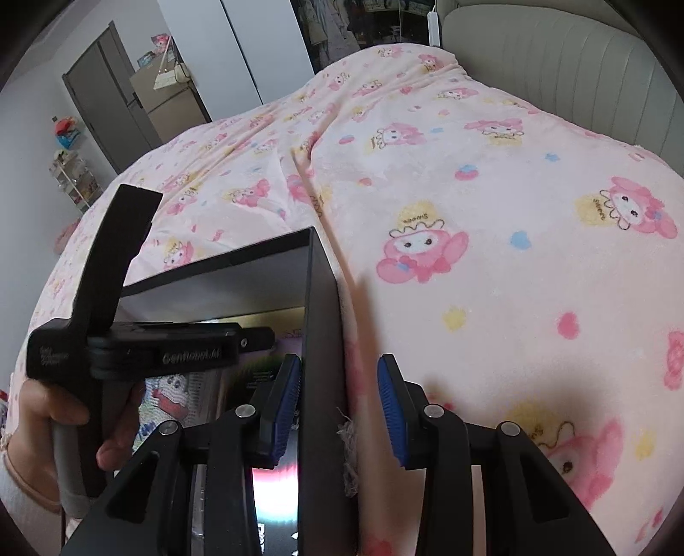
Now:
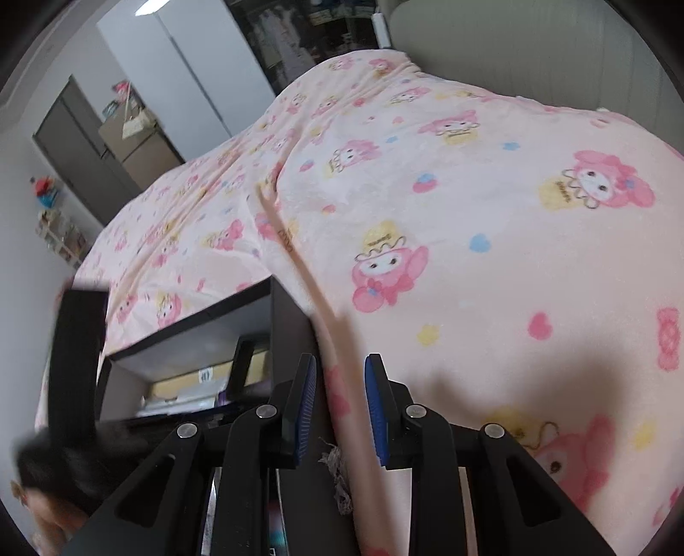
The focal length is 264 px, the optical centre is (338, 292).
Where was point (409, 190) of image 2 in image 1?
[451, 178]
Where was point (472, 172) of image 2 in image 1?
[514, 174]
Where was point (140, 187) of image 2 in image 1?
[161, 139]
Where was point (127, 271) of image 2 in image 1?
hidden
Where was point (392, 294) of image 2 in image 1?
[426, 273]
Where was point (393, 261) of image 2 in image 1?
[429, 241]
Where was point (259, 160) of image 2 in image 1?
[294, 127]
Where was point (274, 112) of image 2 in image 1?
[314, 86]
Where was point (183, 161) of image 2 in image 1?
[210, 120]
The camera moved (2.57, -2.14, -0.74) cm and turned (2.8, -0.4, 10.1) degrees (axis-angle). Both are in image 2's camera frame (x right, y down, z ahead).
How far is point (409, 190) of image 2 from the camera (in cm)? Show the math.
Match in image 1: (451, 178)
Lens distortion: too large to triangulate
Depth ≈ 26.1 cm
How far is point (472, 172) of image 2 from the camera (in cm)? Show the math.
Match in image 1: (514, 174)
Lens distortion: too large to triangulate
Depth ≈ 21.5 cm
